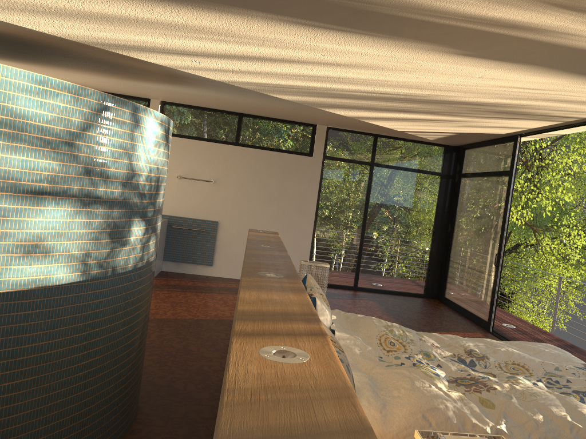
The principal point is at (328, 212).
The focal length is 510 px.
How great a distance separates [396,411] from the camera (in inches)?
79.4

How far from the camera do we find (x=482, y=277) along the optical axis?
265 inches

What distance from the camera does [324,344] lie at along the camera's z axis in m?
1.54

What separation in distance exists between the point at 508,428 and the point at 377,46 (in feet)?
5.42

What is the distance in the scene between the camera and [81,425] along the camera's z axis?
2.28 metres

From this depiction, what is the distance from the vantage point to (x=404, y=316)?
6599 mm

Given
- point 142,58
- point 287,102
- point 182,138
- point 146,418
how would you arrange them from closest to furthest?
point 142,58, point 146,418, point 287,102, point 182,138

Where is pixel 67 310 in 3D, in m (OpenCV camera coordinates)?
(-1.09, 0.41, 2.12)

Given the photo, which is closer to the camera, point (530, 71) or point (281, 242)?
point (530, 71)

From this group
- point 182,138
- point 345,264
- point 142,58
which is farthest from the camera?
point 345,264

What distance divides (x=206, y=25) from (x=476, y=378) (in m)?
2.04

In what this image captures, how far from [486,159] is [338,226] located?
2411mm

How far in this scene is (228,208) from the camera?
7.54 meters

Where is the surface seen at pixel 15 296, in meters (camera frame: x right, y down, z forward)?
(-1.19, 0.32, 1.92)

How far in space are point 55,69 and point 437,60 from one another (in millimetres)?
2987

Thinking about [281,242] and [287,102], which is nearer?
[287,102]

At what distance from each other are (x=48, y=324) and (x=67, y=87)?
0.95m

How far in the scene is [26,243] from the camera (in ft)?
6.32

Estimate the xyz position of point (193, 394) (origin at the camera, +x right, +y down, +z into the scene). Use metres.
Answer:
(-0.90, 1.21, 3.35)

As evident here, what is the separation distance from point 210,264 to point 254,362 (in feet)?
21.1

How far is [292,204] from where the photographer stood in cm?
768

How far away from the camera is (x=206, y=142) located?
24.4 feet

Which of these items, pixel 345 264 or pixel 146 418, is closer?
pixel 146 418
